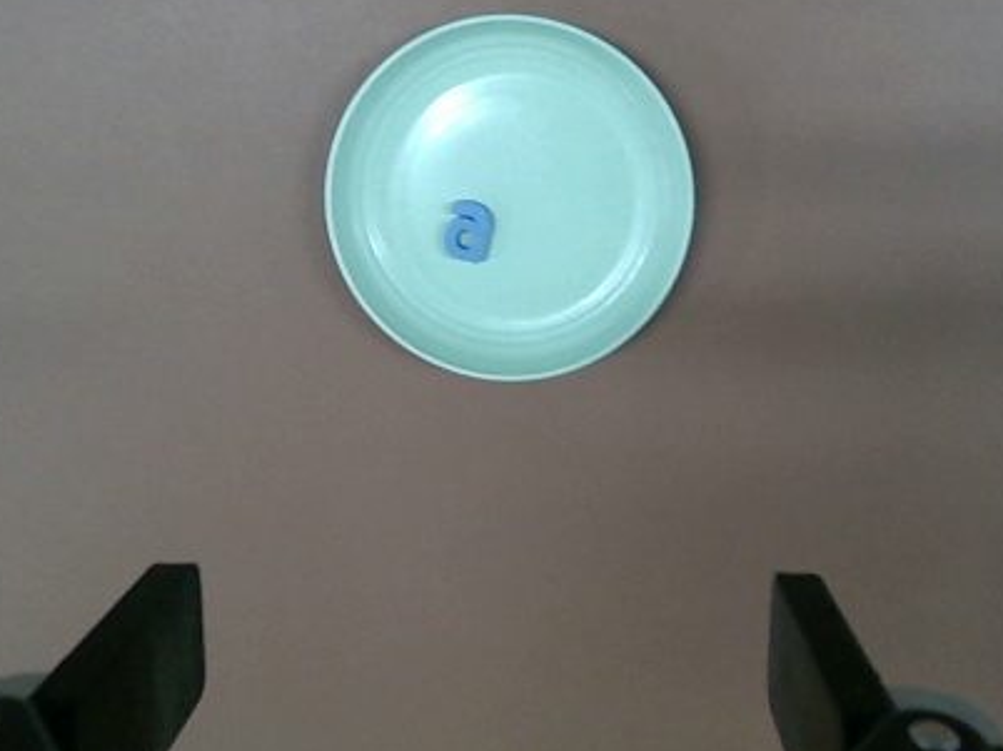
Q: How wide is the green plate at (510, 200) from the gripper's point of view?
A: Roughly 19.9cm
